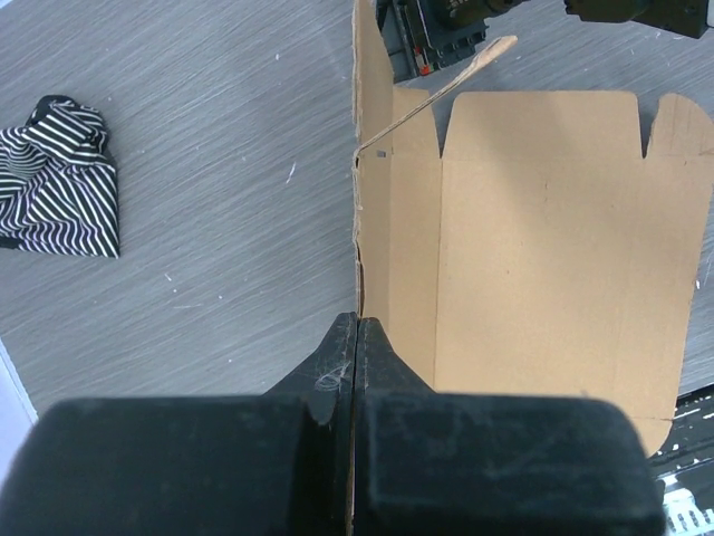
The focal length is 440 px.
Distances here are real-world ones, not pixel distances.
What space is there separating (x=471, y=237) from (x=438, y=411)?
1.363 ft

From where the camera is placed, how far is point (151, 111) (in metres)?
0.488

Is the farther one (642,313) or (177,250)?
(177,250)

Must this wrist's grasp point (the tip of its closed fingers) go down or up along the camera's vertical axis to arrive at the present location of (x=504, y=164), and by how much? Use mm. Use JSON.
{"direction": "up", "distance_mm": 118}

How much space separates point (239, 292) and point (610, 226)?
38.8 centimetres

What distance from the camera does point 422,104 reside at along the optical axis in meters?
0.425

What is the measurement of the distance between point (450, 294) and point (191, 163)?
0.316 meters

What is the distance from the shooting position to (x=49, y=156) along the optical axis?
1.585 ft

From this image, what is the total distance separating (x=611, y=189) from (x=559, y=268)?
0.088 metres

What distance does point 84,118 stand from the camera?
472mm

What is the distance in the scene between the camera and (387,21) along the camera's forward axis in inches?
13.19

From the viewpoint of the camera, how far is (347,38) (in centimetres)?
45.2

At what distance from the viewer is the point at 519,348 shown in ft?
1.441

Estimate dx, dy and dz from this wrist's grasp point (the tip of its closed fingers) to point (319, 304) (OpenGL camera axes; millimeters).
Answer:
(-39, -21, -329)

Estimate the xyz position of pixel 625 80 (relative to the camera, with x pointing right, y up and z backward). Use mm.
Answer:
(257, 181, -416)

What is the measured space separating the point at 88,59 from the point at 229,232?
0.847ft

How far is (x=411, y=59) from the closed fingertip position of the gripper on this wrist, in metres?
0.260

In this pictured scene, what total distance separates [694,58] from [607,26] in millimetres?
84

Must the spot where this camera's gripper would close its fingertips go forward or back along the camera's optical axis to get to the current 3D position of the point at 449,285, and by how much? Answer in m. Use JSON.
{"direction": "forward", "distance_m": 0.290}

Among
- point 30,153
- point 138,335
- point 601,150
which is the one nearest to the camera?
point 601,150

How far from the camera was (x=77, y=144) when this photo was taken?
0.445 metres

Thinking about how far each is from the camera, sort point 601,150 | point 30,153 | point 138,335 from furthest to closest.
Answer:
1. point 138,335
2. point 30,153
3. point 601,150

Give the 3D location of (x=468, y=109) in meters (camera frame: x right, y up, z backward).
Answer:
(0.107, 0.155, -0.423)

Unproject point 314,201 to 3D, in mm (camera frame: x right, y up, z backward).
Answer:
(-46, 73, -470)

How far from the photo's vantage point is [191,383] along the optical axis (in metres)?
0.508

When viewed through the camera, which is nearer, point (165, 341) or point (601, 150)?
point (601, 150)

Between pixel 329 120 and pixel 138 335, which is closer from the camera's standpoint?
pixel 329 120
